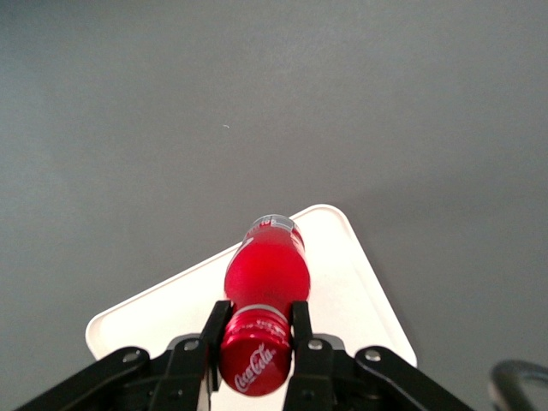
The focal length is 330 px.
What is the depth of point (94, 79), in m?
0.398
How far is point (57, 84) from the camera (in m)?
0.400
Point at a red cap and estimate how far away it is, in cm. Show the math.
Position in the image: (255, 348)
Edge pixels: (221, 352), (290, 352)
Size in pixels = 290 - 221 = 69 px
Real size ≈ 2.5 cm
Depth = focal length × real size / size in pixels = 330 × 2.5 / 69 = 12.0 cm
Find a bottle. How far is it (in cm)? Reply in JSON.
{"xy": [267, 277], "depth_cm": 16.0}
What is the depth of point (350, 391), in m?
0.096
